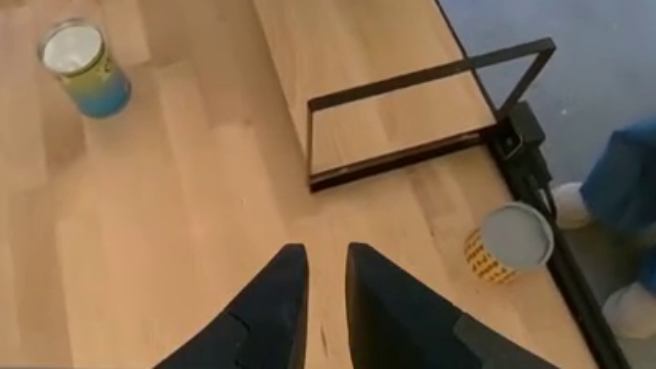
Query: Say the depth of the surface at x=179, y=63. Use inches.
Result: 24.9 inches.
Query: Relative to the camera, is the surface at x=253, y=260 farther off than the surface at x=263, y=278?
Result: Yes.
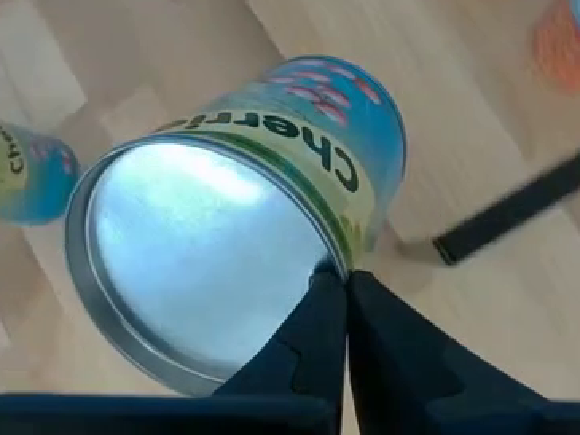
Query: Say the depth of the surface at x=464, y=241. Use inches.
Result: 6.6 inches.
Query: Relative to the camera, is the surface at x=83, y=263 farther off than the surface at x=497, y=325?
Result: No.
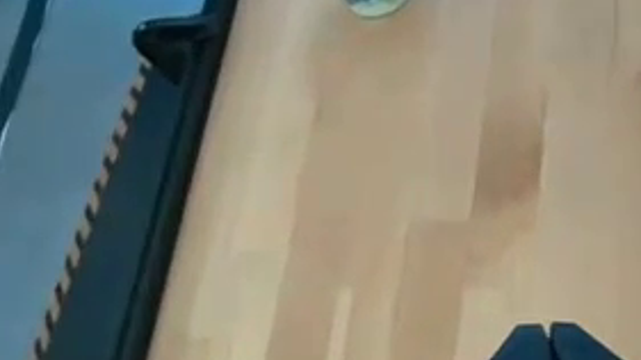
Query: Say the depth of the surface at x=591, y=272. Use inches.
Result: 18.5 inches.
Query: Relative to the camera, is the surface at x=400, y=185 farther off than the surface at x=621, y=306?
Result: Yes.
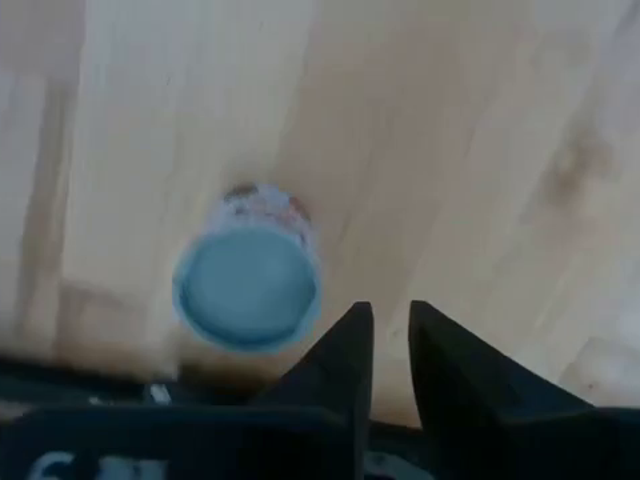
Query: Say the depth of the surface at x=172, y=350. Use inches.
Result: 10.4 inches.
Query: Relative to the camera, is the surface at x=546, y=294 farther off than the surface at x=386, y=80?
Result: Yes.
